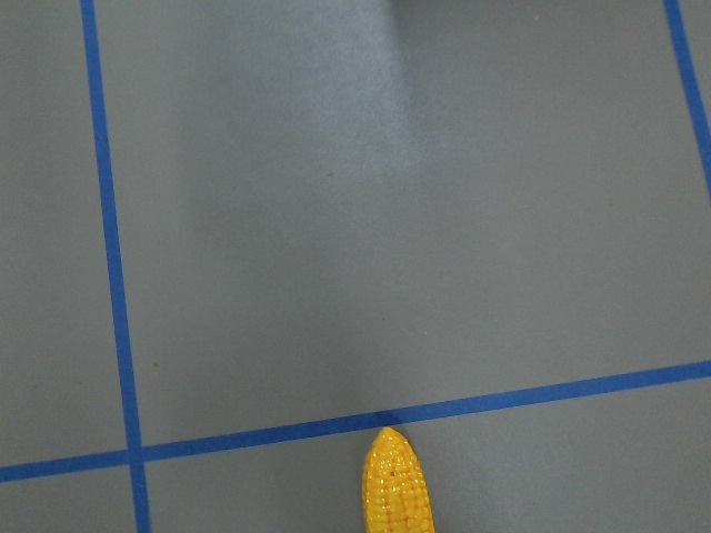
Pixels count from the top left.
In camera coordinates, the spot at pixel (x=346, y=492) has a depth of 32 cm.
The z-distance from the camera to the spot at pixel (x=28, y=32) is 36 cm.
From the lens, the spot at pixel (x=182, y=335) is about 34 cm away.
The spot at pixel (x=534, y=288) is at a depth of 33 cm.
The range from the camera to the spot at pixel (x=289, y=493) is 33 cm.
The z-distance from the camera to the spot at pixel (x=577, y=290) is 33 cm.
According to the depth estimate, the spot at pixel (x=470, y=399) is 33 cm from the camera.
